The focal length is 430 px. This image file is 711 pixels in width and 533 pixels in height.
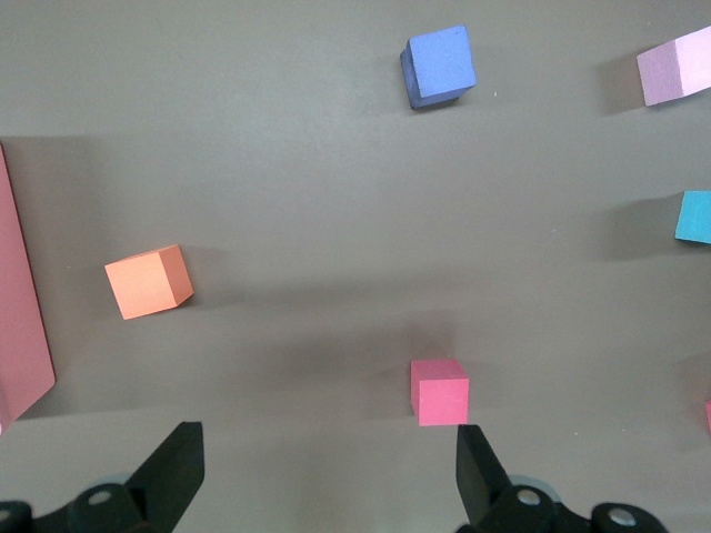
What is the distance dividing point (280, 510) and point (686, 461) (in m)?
0.58

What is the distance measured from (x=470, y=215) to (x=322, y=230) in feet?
0.59

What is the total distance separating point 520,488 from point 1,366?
53.0 centimetres

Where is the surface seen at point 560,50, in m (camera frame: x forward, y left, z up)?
(0.488, -0.230, 0.253)

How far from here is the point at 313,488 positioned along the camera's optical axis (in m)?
0.59

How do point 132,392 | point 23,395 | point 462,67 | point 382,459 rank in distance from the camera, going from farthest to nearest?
1. point 382,459
2. point 132,392
3. point 23,395
4. point 462,67

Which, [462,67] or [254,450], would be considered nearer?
[462,67]

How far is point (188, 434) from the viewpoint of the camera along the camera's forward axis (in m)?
0.14

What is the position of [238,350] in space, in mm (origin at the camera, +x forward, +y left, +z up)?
(540, 151, -99)

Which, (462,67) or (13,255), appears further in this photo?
(13,255)

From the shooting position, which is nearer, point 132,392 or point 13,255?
point 13,255

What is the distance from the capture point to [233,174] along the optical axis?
497mm

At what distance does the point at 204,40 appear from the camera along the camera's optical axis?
1.531 ft

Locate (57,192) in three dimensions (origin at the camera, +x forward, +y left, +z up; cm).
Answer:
(49.1, 34.7, 9.0)

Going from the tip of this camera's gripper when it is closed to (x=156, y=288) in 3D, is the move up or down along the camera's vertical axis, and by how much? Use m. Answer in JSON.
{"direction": "up", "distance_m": 0.044}

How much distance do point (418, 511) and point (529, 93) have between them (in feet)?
1.86

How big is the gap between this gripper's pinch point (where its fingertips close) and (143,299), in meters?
0.37

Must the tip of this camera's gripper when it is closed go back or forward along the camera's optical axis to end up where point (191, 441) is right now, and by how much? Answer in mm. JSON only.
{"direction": "back", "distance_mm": 25}

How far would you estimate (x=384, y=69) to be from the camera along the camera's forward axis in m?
0.48

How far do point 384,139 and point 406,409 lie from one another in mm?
344

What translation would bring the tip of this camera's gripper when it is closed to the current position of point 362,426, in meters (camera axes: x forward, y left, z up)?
(0.406, -0.015, -0.145)

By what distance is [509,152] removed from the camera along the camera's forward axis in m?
0.51

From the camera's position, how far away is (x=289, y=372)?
549mm

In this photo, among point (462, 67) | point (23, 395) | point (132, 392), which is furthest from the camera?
point (132, 392)

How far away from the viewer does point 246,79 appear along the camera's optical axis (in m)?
0.48

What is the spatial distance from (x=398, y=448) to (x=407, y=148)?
390 millimetres

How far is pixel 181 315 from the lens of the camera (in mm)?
527
